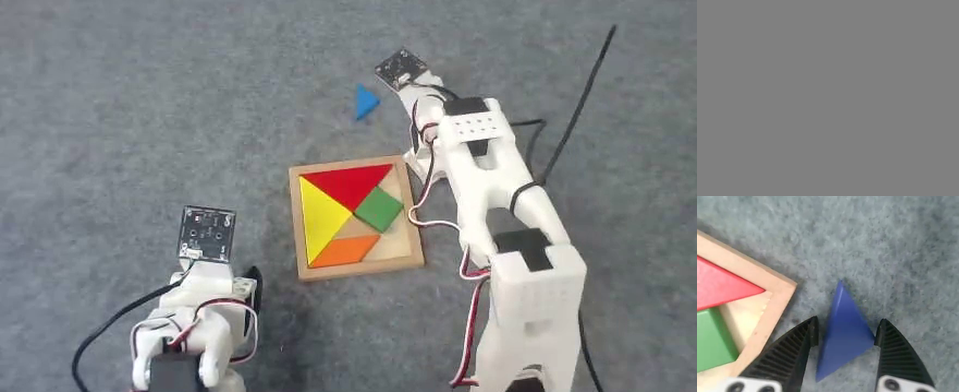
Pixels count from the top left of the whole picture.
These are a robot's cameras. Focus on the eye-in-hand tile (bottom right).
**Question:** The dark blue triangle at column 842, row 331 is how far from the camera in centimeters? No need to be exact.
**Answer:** 12 centimeters

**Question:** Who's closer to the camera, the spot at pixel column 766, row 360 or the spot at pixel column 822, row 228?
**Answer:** the spot at pixel column 766, row 360

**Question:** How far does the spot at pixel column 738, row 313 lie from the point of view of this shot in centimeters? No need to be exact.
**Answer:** 12 centimeters

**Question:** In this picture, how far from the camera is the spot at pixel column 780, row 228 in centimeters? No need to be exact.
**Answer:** 11 centimeters

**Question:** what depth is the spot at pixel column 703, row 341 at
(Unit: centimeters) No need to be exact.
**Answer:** 11 centimeters

